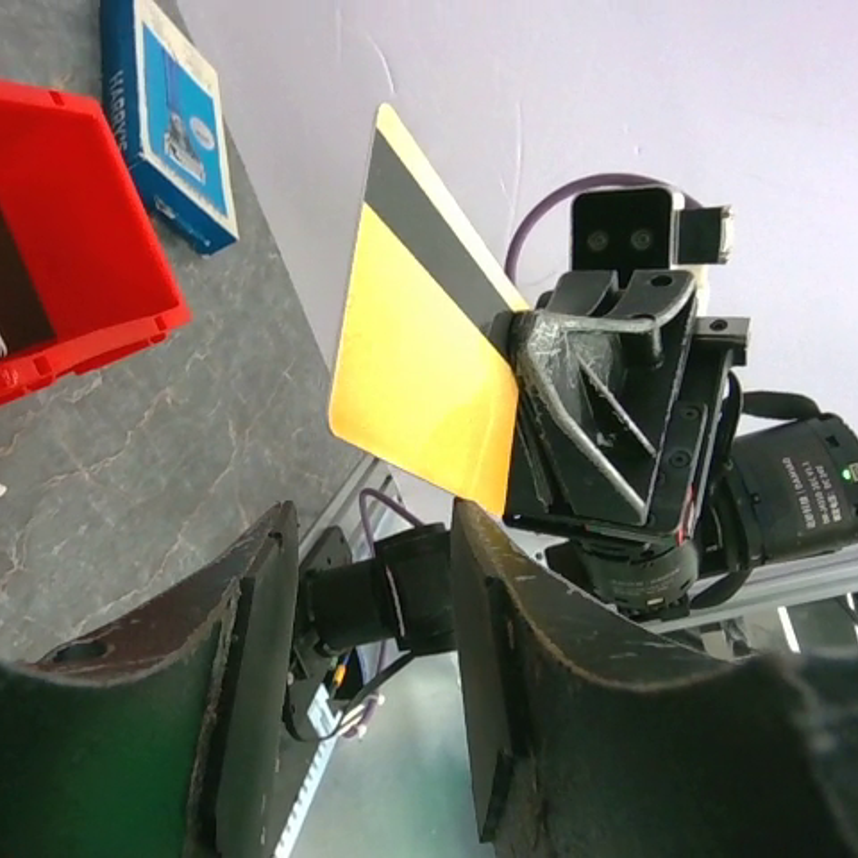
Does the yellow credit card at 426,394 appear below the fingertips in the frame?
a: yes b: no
b: no

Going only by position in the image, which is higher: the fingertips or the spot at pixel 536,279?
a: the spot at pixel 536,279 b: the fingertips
a: the spot at pixel 536,279

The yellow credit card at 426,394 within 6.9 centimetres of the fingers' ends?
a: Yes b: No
a: Yes

